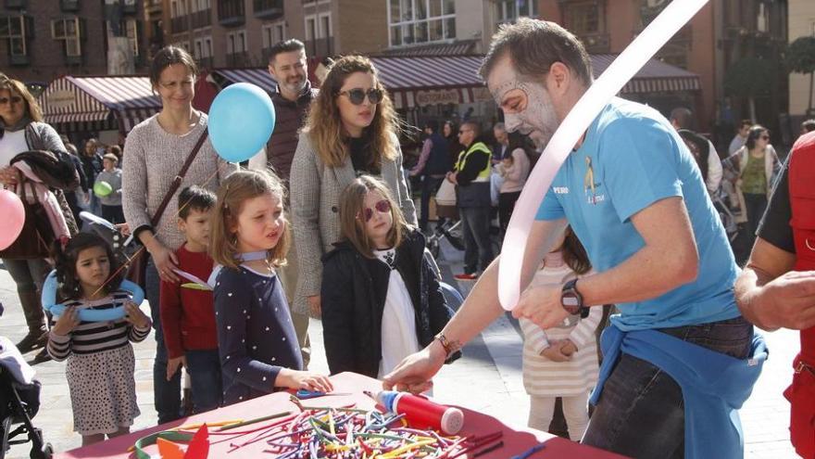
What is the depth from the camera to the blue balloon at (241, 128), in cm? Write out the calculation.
Opposite edges: (241, 82), (241, 163)
Physical span parallel to the image plane ≈ 35.6 cm
Apparent span = 163 − 82 = 81 px
Focal length ≈ 890 px
Distance from the camera = focal length × physical span / apparent span = 890 × 35.6 / 81 = 391.2 cm
